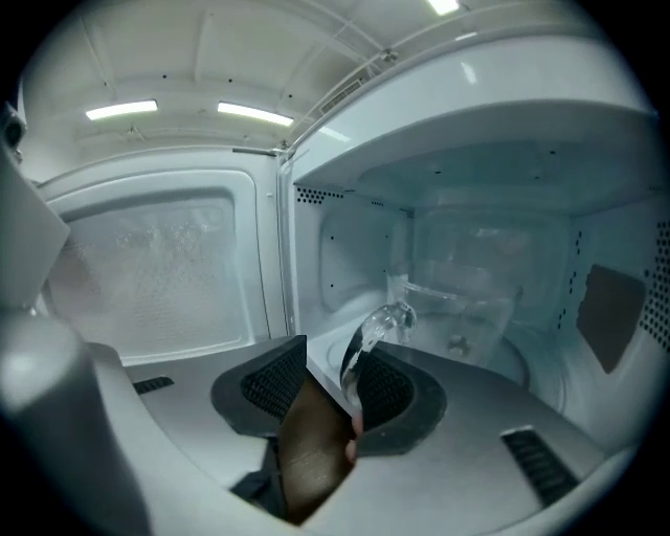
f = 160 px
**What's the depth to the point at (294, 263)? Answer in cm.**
Around 15 centimeters.

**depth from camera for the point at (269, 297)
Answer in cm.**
Roughly 15 centimeters from the viewpoint.

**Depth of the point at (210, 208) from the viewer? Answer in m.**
Estimated at 0.11 meters.

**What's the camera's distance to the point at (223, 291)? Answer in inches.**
5 inches.

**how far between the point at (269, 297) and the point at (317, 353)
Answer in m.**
About 0.08 meters apart.

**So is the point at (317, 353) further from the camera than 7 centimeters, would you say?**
yep

